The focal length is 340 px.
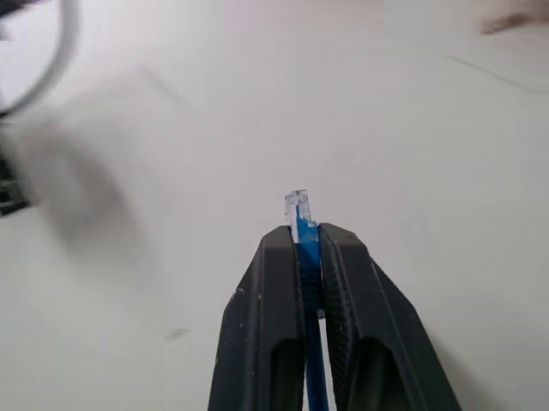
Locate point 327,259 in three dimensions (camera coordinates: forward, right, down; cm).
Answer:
(7.9, 1.3, 1.3)

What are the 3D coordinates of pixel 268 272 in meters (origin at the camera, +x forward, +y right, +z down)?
(0.071, 0.000, 0.014)

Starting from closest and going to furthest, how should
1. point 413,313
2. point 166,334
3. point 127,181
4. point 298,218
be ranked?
point 413,313, point 298,218, point 166,334, point 127,181

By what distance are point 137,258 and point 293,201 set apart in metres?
0.118

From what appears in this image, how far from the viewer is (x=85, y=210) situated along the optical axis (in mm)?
220

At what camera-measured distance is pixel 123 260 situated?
0.188m

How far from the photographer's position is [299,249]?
8.9cm

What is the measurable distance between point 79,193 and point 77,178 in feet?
0.056

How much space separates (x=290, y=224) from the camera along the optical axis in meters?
0.099

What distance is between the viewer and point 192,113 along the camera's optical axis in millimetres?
265

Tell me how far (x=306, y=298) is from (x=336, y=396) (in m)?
0.022

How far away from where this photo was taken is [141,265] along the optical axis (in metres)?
0.183

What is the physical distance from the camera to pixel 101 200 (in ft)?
0.727

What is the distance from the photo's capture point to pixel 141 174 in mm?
230

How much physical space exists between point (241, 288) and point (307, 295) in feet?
0.066

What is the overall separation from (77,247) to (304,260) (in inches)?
6.63

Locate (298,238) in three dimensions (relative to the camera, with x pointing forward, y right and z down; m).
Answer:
(0.091, 0.008, 0.009)

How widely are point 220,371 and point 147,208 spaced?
16.7cm

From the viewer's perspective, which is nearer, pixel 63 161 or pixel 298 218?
pixel 298 218

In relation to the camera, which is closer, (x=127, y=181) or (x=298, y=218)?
(x=298, y=218)

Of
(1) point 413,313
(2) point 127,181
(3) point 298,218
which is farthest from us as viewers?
(2) point 127,181

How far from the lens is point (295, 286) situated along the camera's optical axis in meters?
0.068
